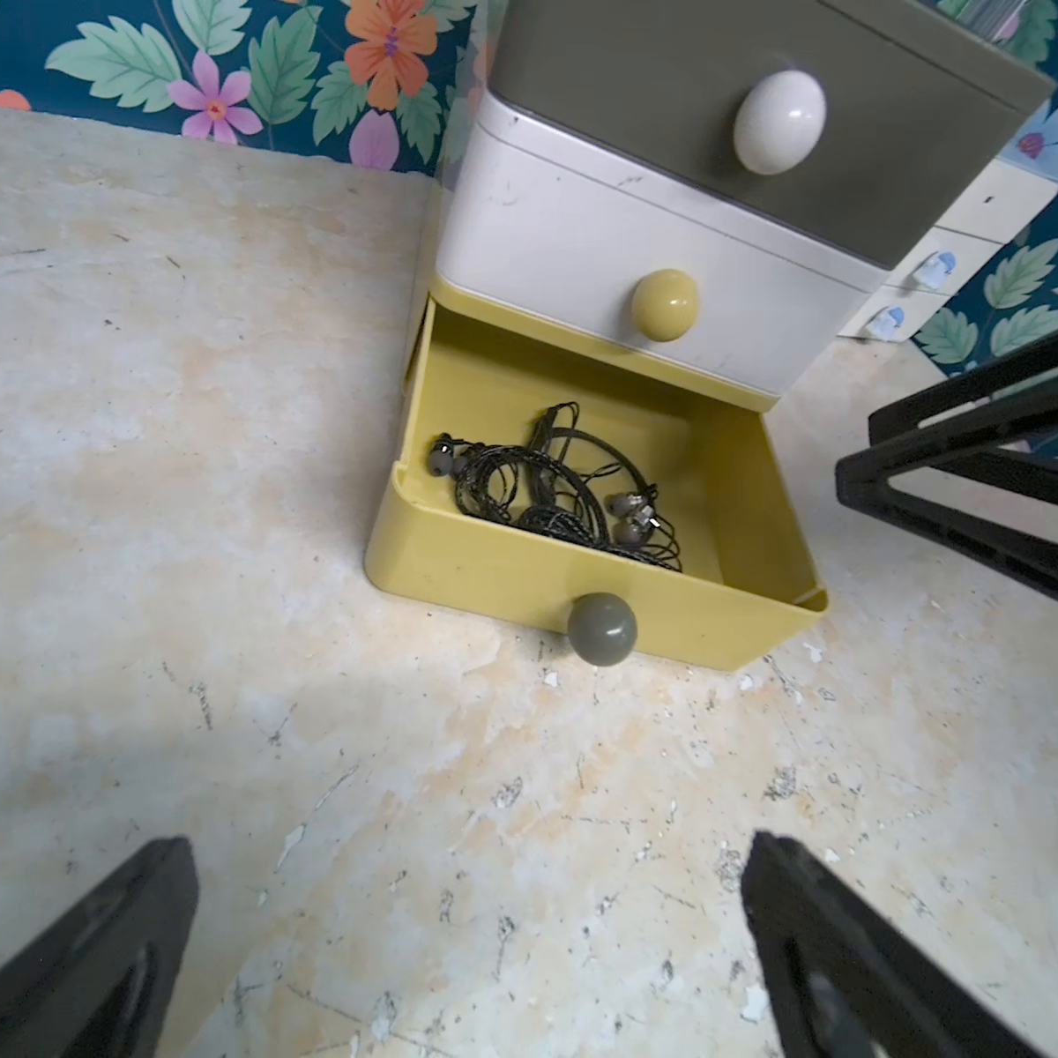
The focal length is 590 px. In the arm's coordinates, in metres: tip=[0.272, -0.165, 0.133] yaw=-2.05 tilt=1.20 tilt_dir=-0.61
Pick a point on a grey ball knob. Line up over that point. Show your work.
Grey ball knob: pixel (600, 619)
Where the gripper would land: (356, 968)
Offset right in the image ≈ 0.075 m
Offset up in the image ≈ 0.107 m
Image right, in the arm's axes = (cos(yaw), sin(yaw)) = (cos(-2.05), sin(-2.05)) = (-0.461, -0.887)
Image up, in the arm's axes = (-sin(yaw), cos(yaw)) = (0.887, -0.461)
Move = offset right × image right + offset up × image up = 0.075 × (-0.461, -0.887) + 0.107 × (0.887, -0.461) = (0.060, -0.116) m
New position = tip + move = (0.272, -0.165) + (0.060, -0.116) = (0.332, -0.281) m
Distance to move = √(0.060² + (-0.116)²) = 0.131 m
Lined up before moving (within 0.02 m)? 0.131 ≥ 0.02, so no
